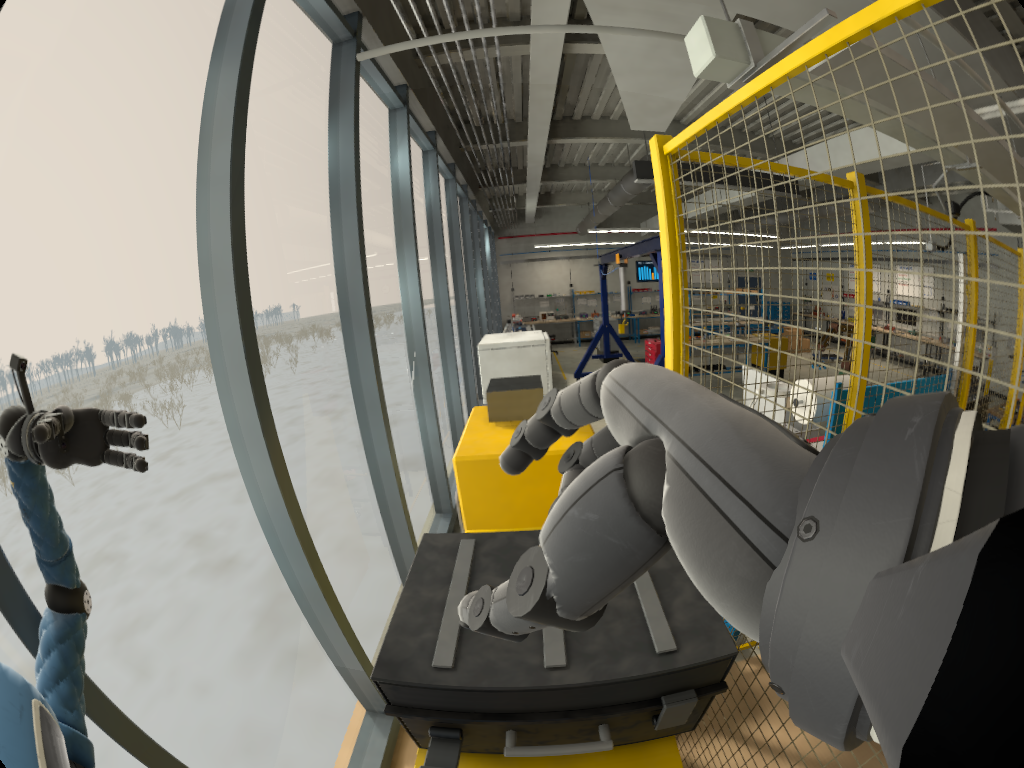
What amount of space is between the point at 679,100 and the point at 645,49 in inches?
33.20

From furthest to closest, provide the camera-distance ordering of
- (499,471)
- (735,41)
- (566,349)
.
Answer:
(566,349)
(499,471)
(735,41)

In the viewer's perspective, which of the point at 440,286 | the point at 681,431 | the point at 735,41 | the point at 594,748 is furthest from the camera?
the point at 440,286

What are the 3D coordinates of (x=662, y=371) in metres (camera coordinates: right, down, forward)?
(0.045, -0.004, 0.109)

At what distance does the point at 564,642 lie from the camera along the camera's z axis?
0.44 m

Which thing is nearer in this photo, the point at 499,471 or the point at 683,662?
the point at 683,662

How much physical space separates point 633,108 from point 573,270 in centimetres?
925.8

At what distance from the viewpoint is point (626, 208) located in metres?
11.19

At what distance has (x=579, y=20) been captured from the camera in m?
2.38

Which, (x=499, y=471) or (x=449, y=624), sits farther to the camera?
(x=499, y=471)

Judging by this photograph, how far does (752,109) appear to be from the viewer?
152.27 inches

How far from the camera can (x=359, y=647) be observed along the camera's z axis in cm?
124.8

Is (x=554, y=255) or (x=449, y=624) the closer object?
(x=449, y=624)

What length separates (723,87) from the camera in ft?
11.03

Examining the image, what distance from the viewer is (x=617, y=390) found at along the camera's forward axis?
113mm

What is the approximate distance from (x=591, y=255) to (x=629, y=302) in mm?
1983

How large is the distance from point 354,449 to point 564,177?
689.1 cm

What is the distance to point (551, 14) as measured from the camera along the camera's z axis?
1768mm

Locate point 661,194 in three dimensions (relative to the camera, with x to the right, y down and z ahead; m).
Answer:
(0.427, -0.541, 0.945)

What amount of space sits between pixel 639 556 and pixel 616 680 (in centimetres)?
45.3

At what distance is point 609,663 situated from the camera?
396 mm

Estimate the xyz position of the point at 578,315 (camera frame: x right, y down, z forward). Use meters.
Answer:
(2.157, -2.222, 12.161)

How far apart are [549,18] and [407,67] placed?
3.997 ft
